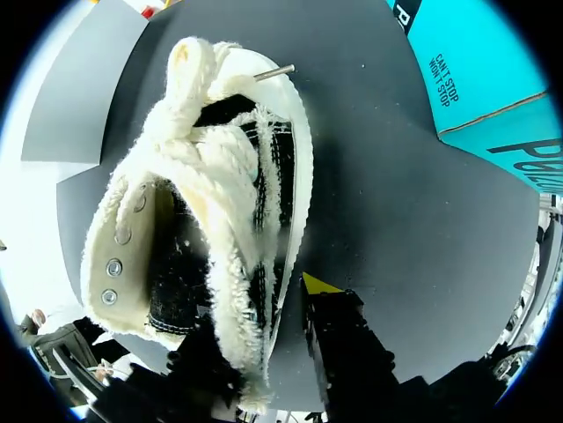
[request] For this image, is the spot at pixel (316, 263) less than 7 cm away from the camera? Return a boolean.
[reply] False
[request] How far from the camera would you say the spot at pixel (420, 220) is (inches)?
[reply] 4.6 in
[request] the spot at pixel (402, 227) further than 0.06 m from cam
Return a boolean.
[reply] True
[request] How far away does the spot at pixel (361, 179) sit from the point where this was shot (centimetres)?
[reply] 11.9 cm
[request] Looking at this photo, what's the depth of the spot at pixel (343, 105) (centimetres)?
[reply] 11.6 cm
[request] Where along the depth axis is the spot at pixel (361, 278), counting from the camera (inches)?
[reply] 4.9 in
